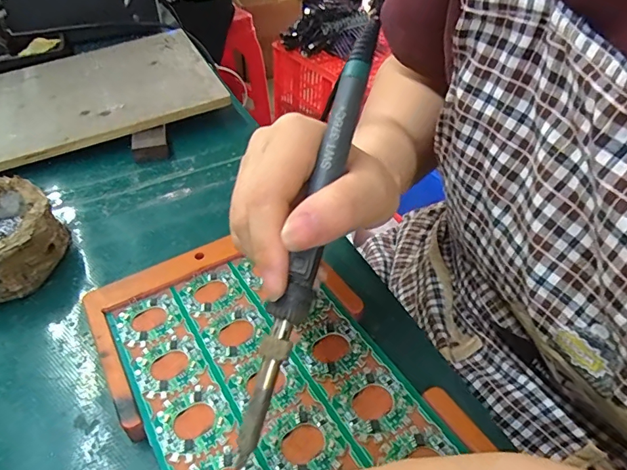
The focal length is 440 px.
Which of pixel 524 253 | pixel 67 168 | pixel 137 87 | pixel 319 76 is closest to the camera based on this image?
pixel 524 253

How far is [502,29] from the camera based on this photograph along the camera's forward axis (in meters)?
0.207

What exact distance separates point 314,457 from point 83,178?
0.956ft

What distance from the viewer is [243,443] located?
0.574 feet

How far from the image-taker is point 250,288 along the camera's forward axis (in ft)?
0.877

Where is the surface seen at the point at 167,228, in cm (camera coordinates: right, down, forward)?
(-10.9, -0.5, 31.6)

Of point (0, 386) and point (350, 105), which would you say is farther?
point (0, 386)

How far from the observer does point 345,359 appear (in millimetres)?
234

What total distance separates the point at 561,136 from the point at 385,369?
130mm

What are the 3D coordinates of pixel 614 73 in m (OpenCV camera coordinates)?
(0.100, -0.055, 0.165)

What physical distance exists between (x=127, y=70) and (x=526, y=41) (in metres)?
0.405

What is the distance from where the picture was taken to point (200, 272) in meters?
0.272

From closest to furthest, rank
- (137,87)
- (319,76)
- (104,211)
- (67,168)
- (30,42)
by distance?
1. (104,211)
2. (67,168)
3. (137,87)
4. (30,42)
5. (319,76)

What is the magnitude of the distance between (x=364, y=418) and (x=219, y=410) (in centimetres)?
6.9

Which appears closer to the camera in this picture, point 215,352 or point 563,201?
point 563,201

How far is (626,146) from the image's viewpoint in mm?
166

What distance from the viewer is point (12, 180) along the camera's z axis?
0.279m

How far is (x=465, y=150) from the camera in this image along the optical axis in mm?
240

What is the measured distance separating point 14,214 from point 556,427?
380mm

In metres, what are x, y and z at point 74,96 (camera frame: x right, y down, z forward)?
(-0.241, -0.140, 0.420)

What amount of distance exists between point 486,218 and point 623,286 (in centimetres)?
7.6

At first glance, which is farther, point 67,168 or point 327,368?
point 67,168

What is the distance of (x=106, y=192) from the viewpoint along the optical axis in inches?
13.52
